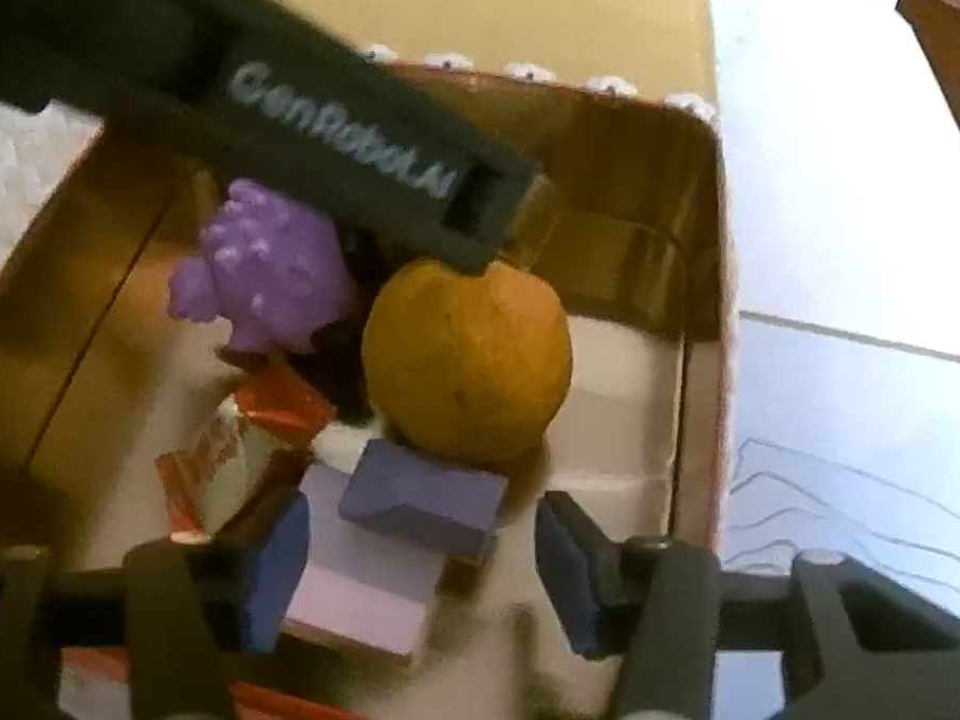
### To list the small block near column 427, row 501 after the purple spiky toy near column 269, row 268 when naming things across the image from one edge to the other, which edge, left or right, do you begin at?
left

### If the purple spiky toy near column 269, row 268 stays put and the small block near column 427, row 501 is nudged so they separate, which way is the small block near column 427, row 501 nudged, left or right, as the camera sees it?
right

### If you spun the picture half a turn, which of the purple spiky toy near column 269, row 268 or the small block near column 427, row 501 would sit lower in the frame?
the purple spiky toy

